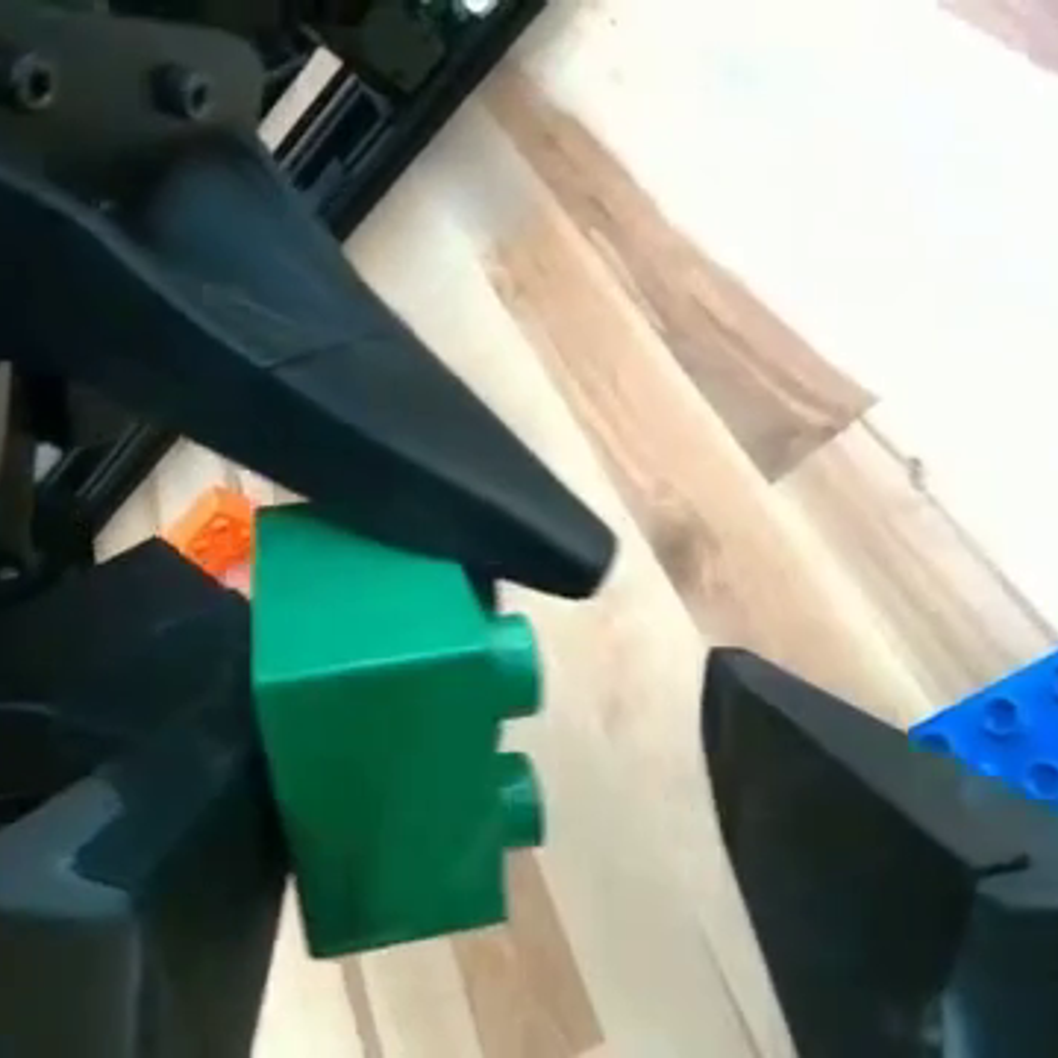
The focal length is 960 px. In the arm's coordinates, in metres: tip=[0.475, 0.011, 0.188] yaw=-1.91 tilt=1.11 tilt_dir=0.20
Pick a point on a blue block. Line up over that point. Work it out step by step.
Blue block: at (1053, 733)
Spot straight below the gripper: (499, 700)
Gap right in the picture ≈ 0.020 m
Gap up in the picture ≈ 0.029 m (measured parallel to the ground, though from here the point appears below the landing spot)
Picture right, in the arm's axes = (cos(yaw), sin(yaw)) = (cos(-1.91), sin(-1.91)) = (-0.333, -0.943)
Picture up, in the arm's axes = (-sin(yaw), cos(yaw)) = (0.943, -0.333)
Move = gap right · picture right + gap up · picture up = 0.020 · (-0.333, -0.943) + 0.029 · (0.943, -0.333) = (0.021, -0.029) m
Target = tip + move = (0.475, 0.011) + (0.021, -0.029) = (0.496, -0.018) m
Distance to move = √(0.021² + (-0.029)²) = 0.036 m
Lined up to begin with (within 0.02 m)? 0.036 ≥ 0.02, so no
